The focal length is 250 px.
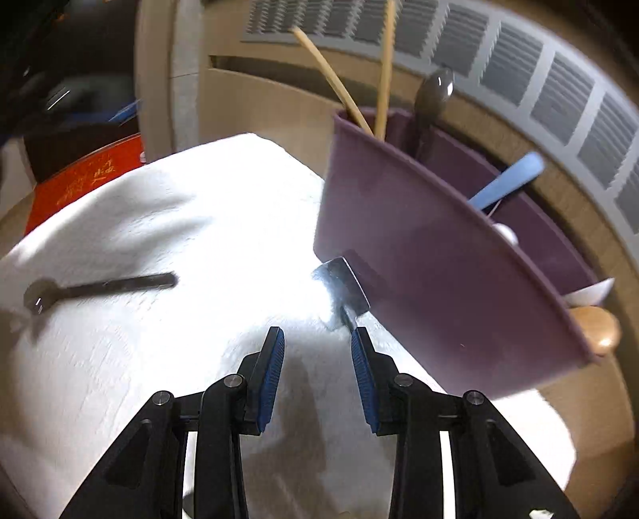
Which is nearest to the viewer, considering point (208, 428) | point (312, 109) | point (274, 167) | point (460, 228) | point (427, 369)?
point (208, 428)

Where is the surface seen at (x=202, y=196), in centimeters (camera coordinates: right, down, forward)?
(-10.6, -6.9, 20.3)

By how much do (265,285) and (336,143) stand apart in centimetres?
9.9

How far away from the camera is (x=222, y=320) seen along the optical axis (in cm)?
14.1

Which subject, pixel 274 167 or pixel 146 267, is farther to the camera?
pixel 274 167

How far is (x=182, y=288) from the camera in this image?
0.482ft

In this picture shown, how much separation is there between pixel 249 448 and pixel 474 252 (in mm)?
140

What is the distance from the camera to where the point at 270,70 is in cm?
22.5

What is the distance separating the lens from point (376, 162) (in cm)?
10.2

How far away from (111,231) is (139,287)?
0.08m

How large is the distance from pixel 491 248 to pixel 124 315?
20.5cm

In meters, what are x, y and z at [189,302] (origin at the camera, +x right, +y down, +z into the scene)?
(-0.083, 0.021, 0.142)

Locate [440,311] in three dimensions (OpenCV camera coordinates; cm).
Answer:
(6.2, 2.1, 11.3)

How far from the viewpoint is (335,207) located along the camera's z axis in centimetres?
14.2

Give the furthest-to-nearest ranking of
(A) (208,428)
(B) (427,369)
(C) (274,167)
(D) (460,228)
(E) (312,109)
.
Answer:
(C) (274,167) > (E) (312,109) > (B) (427,369) > (D) (460,228) > (A) (208,428)

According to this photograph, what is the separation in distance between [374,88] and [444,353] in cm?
19.6

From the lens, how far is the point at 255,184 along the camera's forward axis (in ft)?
0.73

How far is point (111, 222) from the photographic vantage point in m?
0.17

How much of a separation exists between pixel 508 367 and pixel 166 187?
30.2cm

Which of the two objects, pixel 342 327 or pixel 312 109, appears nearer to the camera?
pixel 342 327

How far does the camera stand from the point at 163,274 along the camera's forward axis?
14.9 centimetres

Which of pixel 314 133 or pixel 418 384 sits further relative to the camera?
pixel 314 133

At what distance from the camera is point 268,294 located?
0.518ft
